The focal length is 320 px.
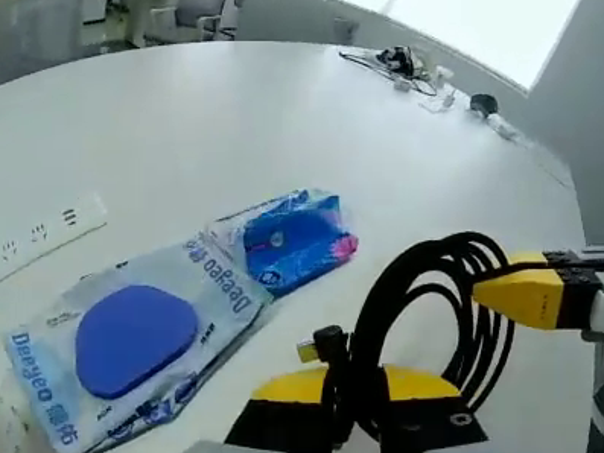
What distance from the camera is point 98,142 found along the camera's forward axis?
1.244ft

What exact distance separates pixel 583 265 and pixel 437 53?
210.8 centimetres

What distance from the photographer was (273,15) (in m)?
1.295

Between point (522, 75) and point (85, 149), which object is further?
point (522, 75)

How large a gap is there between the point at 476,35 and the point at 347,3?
1.025 metres

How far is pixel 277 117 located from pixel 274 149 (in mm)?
114

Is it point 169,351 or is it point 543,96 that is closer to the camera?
point 169,351

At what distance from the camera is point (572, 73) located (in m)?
1.194

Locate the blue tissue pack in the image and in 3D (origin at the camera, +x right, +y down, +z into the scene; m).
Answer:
(294, 237), at (-0.008, 0.011, 0.326)

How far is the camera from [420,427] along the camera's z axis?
66mm

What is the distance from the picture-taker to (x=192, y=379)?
0.201 meters

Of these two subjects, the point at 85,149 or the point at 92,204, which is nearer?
the point at 92,204

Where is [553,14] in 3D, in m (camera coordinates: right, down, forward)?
(1.401, -1.286, 1.132)

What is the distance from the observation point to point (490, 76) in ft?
5.163

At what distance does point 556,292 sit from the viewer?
111 millimetres

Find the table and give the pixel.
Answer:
[165, 123]

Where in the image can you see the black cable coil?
[446,321]

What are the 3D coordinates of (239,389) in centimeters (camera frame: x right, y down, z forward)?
(-5.1, 12.0, 21.5)

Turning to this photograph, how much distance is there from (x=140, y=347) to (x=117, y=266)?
78mm

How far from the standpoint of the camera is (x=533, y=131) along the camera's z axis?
151.1cm
